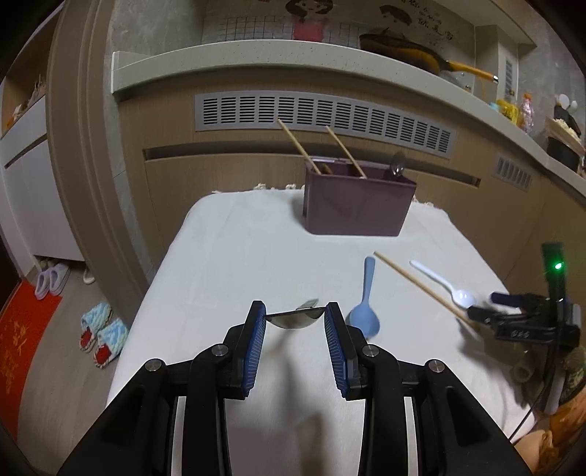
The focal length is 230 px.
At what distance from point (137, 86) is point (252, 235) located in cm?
42.6

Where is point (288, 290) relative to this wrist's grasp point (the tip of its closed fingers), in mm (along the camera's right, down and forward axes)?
(-6, 16, 135)

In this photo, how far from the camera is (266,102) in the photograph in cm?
36.5

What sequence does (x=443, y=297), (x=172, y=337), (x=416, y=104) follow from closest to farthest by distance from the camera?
(x=172, y=337)
(x=443, y=297)
(x=416, y=104)

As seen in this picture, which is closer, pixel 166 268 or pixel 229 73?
pixel 166 268

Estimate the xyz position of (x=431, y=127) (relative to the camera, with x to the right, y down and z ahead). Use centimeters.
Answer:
(31.4, -27.1, 38.8)

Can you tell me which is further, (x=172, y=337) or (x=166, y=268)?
(x=166, y=268)

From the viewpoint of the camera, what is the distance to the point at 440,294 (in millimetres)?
271

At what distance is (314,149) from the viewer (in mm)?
436

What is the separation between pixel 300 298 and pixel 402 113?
426 millimetres

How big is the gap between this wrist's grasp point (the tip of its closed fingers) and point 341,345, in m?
0.053

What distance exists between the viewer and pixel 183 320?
8.47 inches

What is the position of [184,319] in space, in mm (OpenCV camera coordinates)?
(-120, 79, 216)

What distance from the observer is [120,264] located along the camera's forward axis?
0.426 meters

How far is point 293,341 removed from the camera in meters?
0.211

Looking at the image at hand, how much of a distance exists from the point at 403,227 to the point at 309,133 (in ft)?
0.869

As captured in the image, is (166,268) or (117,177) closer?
(166,268)

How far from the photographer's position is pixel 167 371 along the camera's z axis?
0.216ft

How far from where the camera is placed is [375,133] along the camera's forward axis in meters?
0.406

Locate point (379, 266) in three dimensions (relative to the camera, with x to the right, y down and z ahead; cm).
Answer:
(12.6, 2.8, 31.4)

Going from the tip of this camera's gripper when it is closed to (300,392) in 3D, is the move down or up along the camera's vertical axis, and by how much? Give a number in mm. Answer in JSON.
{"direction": "down", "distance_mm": 92}

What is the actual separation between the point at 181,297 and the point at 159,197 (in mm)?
346

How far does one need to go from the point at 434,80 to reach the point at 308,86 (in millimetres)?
273

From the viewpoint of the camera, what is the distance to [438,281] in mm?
292

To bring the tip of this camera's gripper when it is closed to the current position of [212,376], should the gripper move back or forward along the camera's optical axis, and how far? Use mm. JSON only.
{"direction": "back", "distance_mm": 68}

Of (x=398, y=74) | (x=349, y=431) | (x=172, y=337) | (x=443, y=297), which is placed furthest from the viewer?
(x=398, y=74)

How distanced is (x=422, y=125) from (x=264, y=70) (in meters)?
0.351
